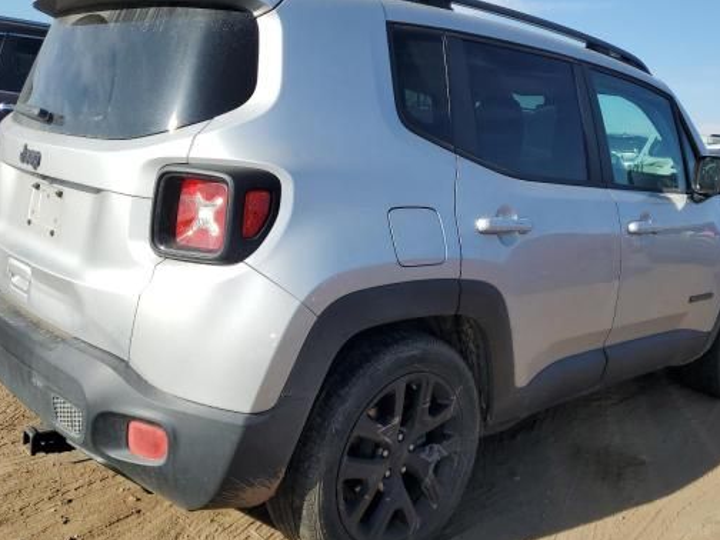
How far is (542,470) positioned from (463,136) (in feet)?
5.38

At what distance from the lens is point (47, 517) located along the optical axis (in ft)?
8.79

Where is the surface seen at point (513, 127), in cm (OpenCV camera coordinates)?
(59, -55, 279)

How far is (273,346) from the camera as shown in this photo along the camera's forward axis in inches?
77.2

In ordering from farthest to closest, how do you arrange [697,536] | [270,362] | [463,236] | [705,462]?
[705,462]
[697,536]
[463,236]
[270,362]

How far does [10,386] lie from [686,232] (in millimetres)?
3003

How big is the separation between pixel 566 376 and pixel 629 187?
94 cm

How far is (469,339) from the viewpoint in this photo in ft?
8.76

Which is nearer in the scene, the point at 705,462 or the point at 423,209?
the point at 423,209

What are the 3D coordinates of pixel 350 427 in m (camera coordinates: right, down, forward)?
(-0.03, 0.48, 2.24)

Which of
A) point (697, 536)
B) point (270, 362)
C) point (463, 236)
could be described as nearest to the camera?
point (270, 362)

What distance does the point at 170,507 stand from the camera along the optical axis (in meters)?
2.80

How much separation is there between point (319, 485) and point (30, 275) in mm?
1168

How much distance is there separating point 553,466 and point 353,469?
1404 mm

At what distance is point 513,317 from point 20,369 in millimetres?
1649

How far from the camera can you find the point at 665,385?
4559 mm

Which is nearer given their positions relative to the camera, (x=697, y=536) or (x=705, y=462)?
(x=697, y=536)

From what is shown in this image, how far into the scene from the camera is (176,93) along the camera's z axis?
210cm

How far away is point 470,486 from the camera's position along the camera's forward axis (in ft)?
10.2

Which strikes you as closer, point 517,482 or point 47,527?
point 47,527

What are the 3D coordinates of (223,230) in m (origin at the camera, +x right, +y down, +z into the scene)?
(-0.36, -0.10, 1.95)

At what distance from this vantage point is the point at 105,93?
91.4 inches

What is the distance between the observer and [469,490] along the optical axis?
122 inches
